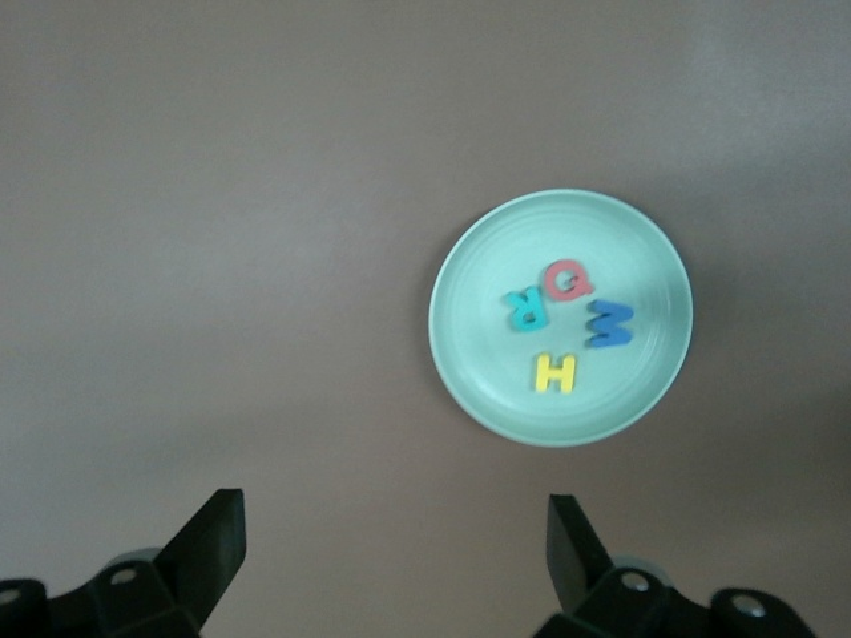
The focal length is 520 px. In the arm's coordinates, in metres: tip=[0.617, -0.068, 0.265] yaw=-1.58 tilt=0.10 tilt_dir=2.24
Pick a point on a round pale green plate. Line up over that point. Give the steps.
Round pale green plate: at (486, 358)
Going straight down, the gripper lands at: (441, 356)
Gap right in the picture ≈ 0.036 m
Gap up in the picture ≈ -0.007 m
Picture right, in the arm's axes = (cos(yaw), sin(yaw)) = (cos(-1.58), sin(-1.58)) = (-0.009, -1.000)
Picture up, in the arm's axes = (-sin(yaw), cos(yaw)) = (1.000, -0.009)
Move = gap right × picture right + gap up × picture up = 0.036 × (-0.009, -1.000) + (-0.007) × (1.000, -0.009) = (-0.007, -0.036) m
New position = tip + move = (0.617, -0.068) + (-0.007, -0.036) = (0.610, -0.104) m
Distance to move = √((-0.007)² + (-0.036)²) = 0.037 m
Already lined up (within 0.02 m)? 0.037 ≥ 0.02, so no
